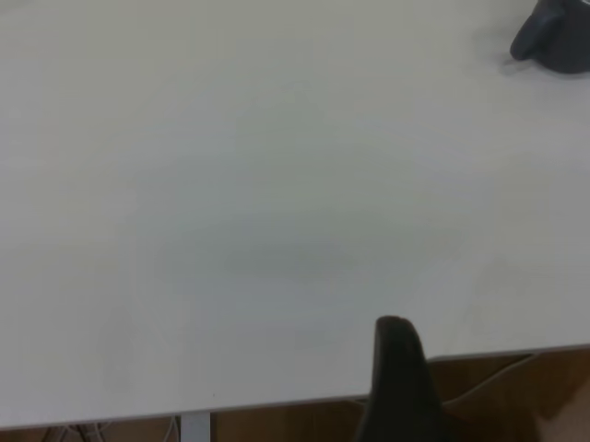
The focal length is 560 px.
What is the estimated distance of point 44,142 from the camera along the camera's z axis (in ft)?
1.849

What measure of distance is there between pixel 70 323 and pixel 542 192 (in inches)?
17.35

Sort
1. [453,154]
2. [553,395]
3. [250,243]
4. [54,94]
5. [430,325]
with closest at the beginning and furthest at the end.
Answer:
[430,325] < [250,243] < [453,154] < [54,94] < [553,395]

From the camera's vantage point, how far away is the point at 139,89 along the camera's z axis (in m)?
0.588

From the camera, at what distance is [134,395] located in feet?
1.523

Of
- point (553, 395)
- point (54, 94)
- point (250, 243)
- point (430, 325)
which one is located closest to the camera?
point (430, 325)

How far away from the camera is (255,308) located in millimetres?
492

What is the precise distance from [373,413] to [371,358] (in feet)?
0.055

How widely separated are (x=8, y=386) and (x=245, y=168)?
0.909 ft

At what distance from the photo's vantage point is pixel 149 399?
0.463 m

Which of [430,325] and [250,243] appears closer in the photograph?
[430,325]

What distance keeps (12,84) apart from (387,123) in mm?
391

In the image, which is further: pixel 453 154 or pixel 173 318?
pixel 453 154

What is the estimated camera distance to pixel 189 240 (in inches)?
20.41

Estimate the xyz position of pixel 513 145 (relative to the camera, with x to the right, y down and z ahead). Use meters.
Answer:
(0.207, -0.080, 0.553)

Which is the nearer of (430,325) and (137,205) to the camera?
(430,325)

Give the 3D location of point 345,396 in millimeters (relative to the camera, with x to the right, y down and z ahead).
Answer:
(35, 136, 456)

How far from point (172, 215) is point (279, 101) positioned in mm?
161

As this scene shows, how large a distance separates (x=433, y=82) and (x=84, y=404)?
1.464 ft

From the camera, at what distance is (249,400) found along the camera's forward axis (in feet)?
1.514

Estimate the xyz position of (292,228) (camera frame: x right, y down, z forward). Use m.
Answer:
(-0.008, 0.001, 0.522)

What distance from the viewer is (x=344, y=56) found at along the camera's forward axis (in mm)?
601

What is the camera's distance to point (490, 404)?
127.3cm
